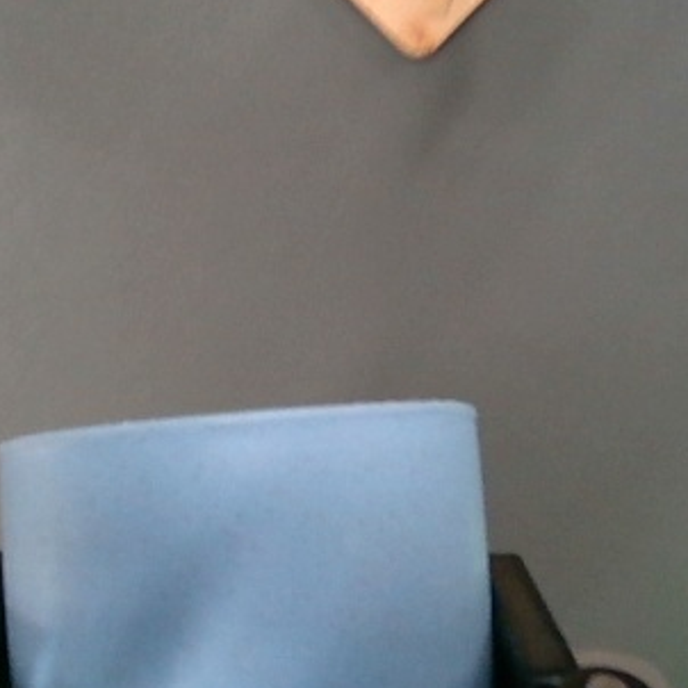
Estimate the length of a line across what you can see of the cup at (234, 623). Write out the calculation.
Actual span ≈ 6.9 cm
Endpoints: (9, 637), (489, 609)
Span in the image = √((489 − 9)² + (637 − 609)²) = 481 px
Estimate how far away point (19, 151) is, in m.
0.511
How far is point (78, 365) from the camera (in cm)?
54.1
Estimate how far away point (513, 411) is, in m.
0.540
